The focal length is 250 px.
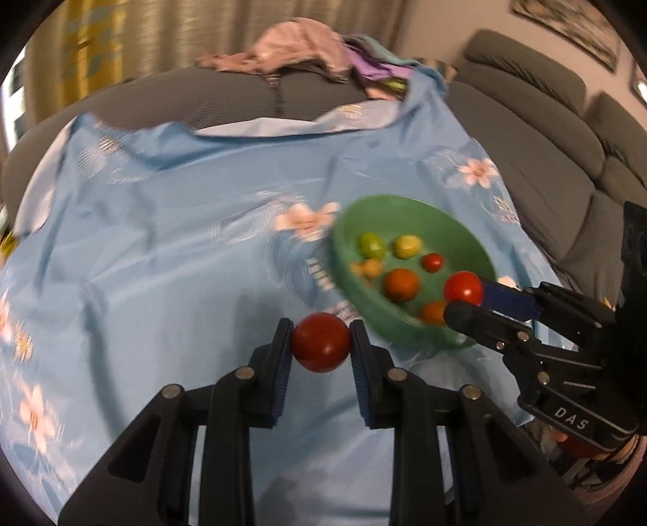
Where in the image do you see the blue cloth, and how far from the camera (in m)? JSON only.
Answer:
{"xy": [182, 251], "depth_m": 0.266}

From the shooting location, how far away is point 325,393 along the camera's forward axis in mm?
209

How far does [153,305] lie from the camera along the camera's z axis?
0.234 m

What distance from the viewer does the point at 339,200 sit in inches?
15.53

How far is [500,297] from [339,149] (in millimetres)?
505

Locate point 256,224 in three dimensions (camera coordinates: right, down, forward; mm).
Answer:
(-89, -52, 314)

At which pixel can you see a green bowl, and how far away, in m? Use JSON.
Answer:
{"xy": [352, 275], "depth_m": 0.216}

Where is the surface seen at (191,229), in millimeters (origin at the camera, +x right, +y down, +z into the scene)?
(-173, -45, 286)

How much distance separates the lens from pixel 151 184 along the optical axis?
0.374 meters

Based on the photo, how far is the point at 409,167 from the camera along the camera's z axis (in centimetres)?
60.0

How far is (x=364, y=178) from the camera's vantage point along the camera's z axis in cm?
47.4

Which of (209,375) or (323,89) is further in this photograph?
(323,89)

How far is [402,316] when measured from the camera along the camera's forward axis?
0.194 meters

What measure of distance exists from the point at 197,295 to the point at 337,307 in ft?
0.521

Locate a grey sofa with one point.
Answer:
(546, 134)

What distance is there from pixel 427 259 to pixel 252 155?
40.1cm

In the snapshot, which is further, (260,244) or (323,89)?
(323,89)

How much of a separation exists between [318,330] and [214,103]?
0.546 meters

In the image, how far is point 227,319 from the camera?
247mm

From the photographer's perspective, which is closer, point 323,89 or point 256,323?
point 256,323

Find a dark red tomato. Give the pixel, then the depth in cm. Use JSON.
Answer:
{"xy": [322, 344], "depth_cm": 10.2}
